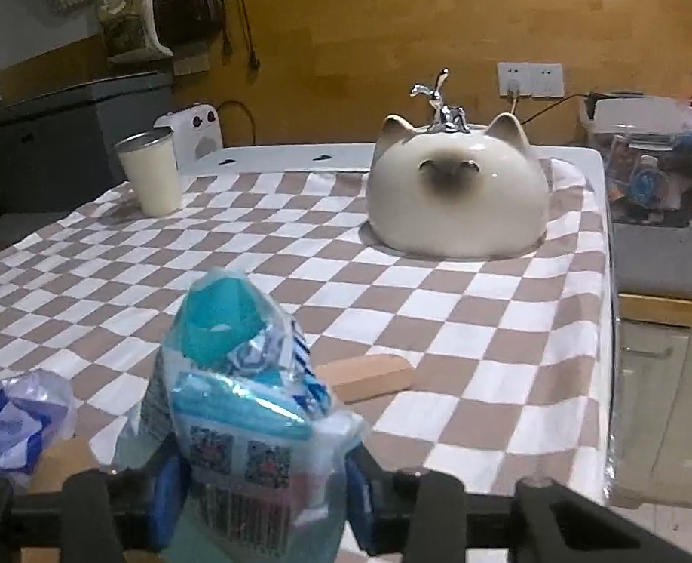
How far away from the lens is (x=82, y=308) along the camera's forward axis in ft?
1.60

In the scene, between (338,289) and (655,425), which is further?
(655,425)

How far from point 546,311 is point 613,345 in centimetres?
5.6

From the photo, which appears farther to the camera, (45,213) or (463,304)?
(45,213)

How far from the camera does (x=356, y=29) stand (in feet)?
4.65

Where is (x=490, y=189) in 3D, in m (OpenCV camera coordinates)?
(0.123, -0.077, 0.462)

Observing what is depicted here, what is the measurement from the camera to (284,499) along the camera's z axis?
0.353 feet

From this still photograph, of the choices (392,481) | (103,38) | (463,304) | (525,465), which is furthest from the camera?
(103,38)

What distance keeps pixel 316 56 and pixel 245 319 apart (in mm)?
1503

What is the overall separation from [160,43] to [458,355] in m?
1.58

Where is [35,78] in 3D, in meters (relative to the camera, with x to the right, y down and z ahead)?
(-1.211, -0.839, 1.906)

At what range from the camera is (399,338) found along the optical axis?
1.266ft

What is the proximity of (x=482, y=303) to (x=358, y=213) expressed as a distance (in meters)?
0.23

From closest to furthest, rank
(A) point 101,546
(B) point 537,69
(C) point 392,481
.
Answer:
(A) point 101,546
(C) point 392,481
(B) point 537,69

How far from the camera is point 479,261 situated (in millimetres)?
477

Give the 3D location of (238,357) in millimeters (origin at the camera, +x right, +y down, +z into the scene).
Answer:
(-23, 17, 121)

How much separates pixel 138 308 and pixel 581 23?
1241 millimetres

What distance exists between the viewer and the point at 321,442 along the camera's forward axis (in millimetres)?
109

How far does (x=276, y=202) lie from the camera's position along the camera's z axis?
2.208 ft

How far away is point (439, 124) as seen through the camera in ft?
1.60

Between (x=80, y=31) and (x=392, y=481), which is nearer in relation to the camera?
(x=392, y=481)

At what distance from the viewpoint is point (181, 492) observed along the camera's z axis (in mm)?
107

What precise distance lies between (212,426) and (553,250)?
42.3cm
